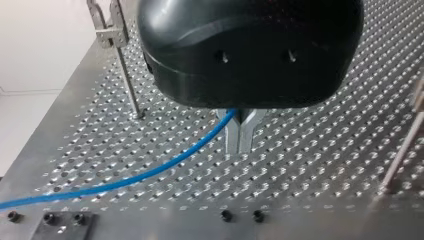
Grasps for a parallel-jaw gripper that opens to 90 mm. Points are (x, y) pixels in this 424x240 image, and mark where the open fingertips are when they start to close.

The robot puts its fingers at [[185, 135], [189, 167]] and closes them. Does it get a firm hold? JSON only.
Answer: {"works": false, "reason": "finger_hits_object"}

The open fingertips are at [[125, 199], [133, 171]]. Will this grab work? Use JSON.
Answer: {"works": true}

